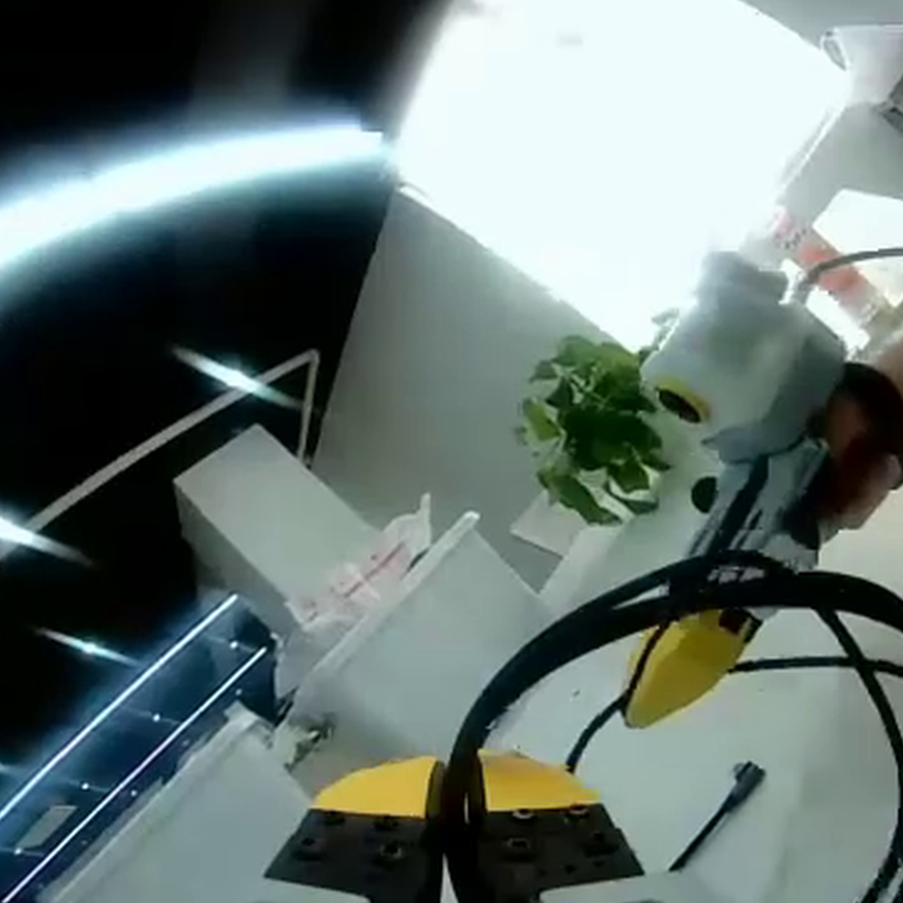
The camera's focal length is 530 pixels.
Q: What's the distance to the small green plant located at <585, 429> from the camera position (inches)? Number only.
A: 35.0
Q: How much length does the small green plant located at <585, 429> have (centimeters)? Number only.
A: 34.4
